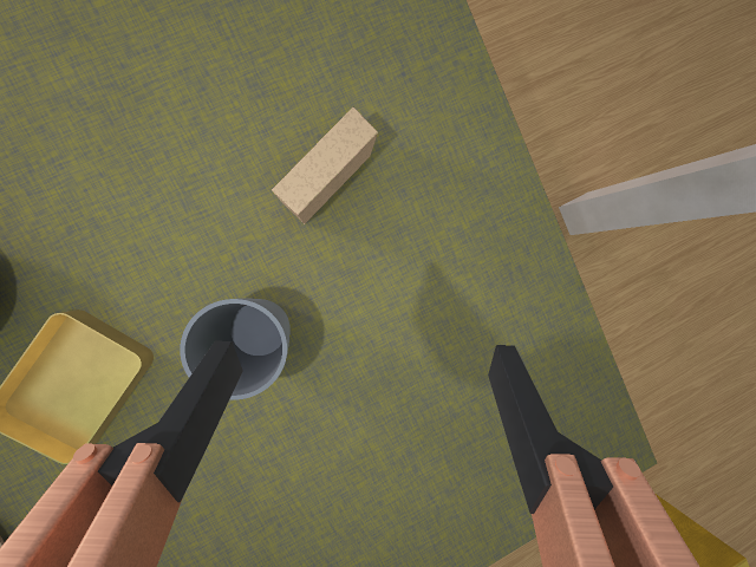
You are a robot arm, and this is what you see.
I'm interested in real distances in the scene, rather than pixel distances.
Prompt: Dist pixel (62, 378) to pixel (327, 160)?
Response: About 16 inches.

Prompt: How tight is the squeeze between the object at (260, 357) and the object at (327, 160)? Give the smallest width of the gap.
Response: About 4 inches.

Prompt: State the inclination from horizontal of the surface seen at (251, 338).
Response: About 0 deg.

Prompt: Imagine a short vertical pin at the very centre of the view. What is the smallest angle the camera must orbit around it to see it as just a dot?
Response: About 8 deg.

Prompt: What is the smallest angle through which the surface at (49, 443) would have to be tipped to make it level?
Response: About 89 deg.

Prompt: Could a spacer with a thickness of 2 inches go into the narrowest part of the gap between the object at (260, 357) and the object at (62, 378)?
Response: Yes.

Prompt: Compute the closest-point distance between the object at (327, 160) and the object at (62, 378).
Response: About 10 inches.

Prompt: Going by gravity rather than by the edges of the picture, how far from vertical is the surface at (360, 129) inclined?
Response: About 90 deg.

